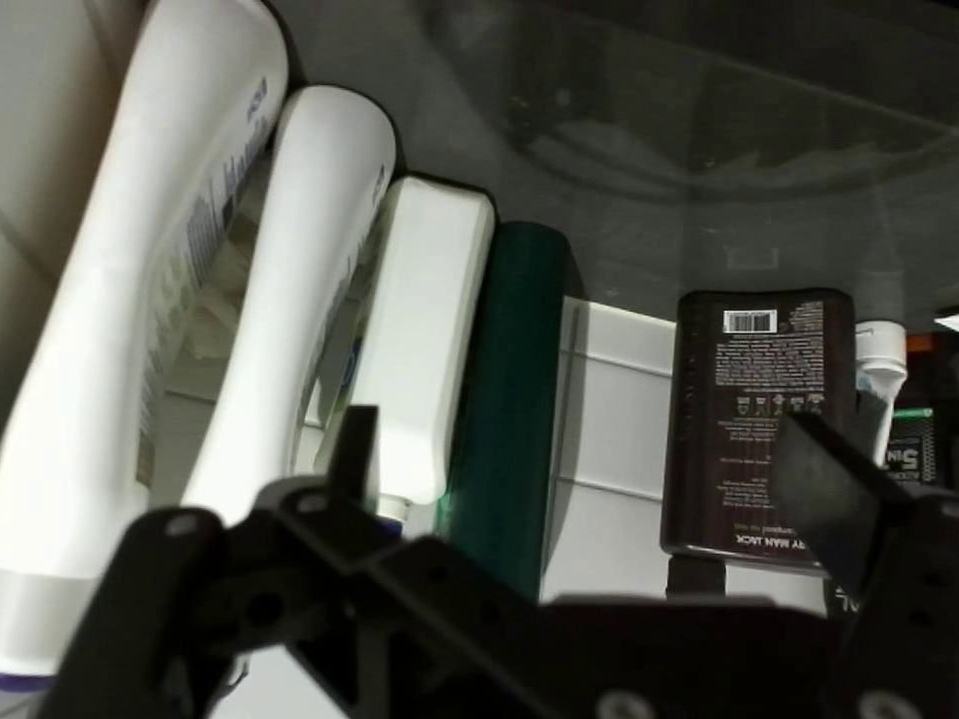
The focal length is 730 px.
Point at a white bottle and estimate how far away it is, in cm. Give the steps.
Position in the image: (424, 320)
Edges: (362, 339), (465, 358)
Size in pixels = √((465 − 362)² + (358 − 339)²) = 105 px
Real size ≈ 4.4 cm
Distance from the camera = focal length × real size ÷ size in pixels = 730 × 4.4 ÷ 105 = 30.6 cm
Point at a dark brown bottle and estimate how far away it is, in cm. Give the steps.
Position in the image: (743, 419)
Edges: (748, 562), (771, 292)
Size in pixels = √((771 − 748)² + (562 − 292)²) = 271 px
Real size ≈ 13.4 cm
Distance from the camera = focal length × real size ÷ size in pixels = 730 × 13.4 ÷ 271 = 36.1 cm
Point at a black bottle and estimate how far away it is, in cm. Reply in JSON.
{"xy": [913, 440], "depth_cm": 37.3}
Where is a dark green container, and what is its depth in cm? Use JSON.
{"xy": [513, 399], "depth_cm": 32.3}
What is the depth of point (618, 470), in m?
0.403
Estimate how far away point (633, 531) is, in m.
0.395
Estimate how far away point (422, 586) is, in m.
0.088
